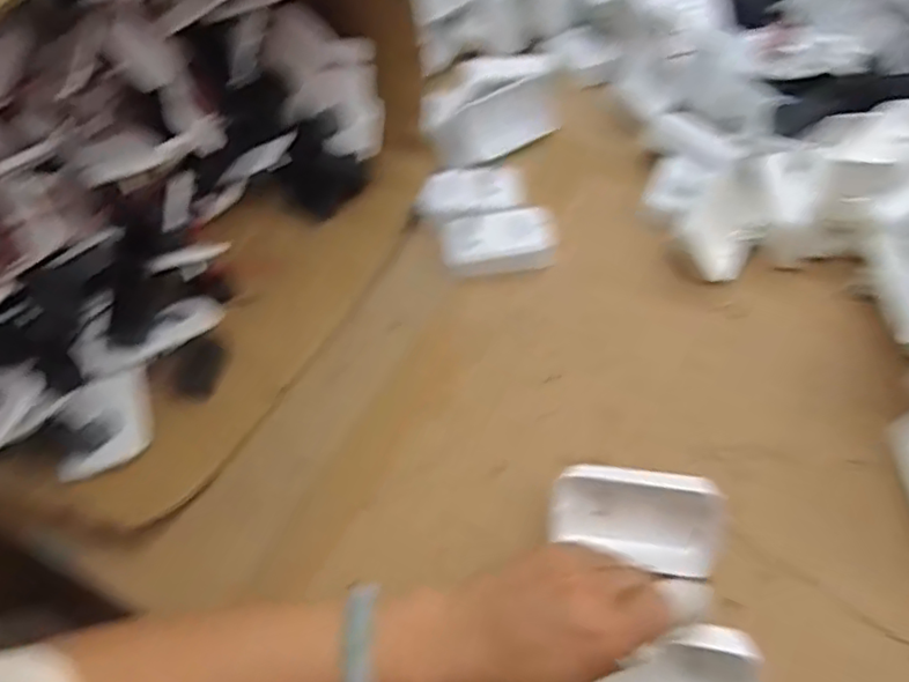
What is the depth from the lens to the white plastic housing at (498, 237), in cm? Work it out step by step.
Opposite edges: (441, 251), (557, 235)
Physical span parallel to the image plane ≈ 10.1 cm
Span in pixels = √((557 − 441)² + (251 − 235)²) = 117 px
Focal length ≈ 680 px
Depth = focal length × physical span ÷ span in pixels = 680 × 10.1 ÷ 117 = 58.7 cm
